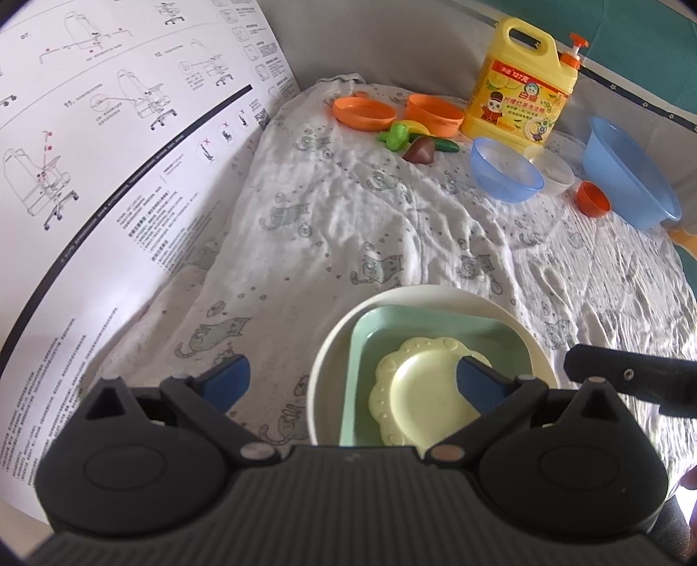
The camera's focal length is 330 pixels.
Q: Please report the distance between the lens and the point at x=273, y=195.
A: It's 0.315 metres away.
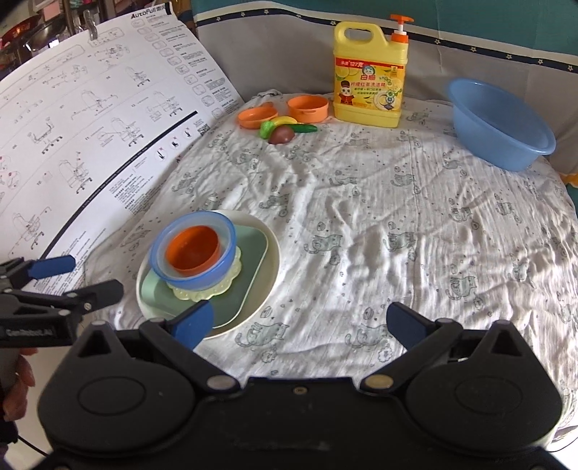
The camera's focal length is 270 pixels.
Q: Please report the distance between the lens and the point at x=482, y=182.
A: It's 0.403 metres away.
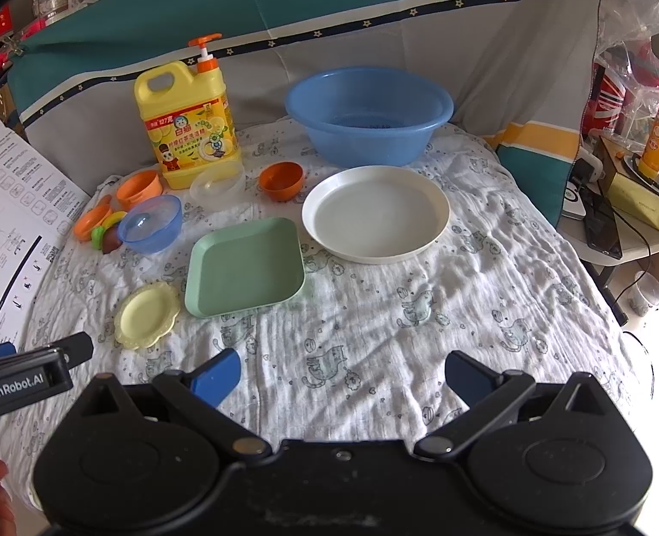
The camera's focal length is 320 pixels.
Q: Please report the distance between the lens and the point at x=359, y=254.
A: It's 0.370 metres away.
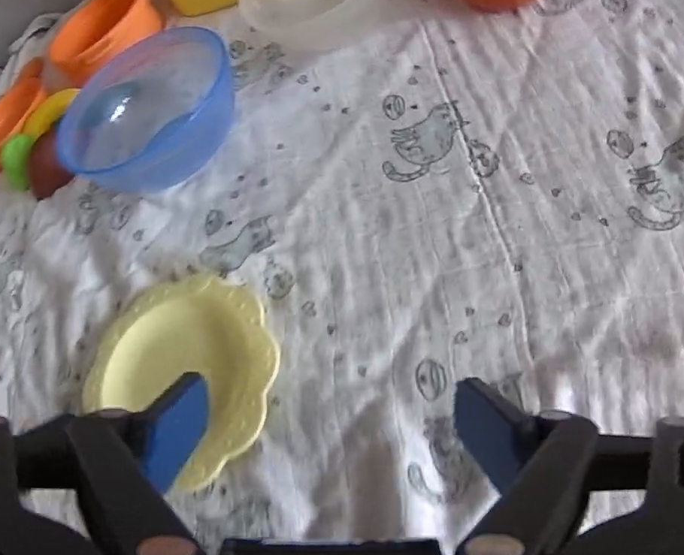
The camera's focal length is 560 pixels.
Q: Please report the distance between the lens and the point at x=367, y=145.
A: It's 0.257 metres away.
